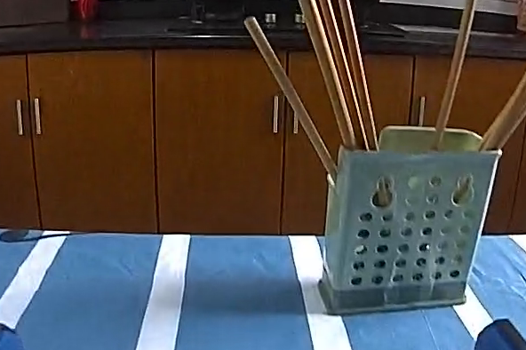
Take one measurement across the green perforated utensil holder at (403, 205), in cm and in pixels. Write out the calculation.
Real span ≈ 15.3 cm
Opposite edges: (400, 308), (419, 128)
Apparent span = √((419 - 400)² + (308 - 128)²) = 181 px
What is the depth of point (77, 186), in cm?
159.2
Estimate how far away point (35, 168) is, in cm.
156.6
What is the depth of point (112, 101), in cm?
151.4
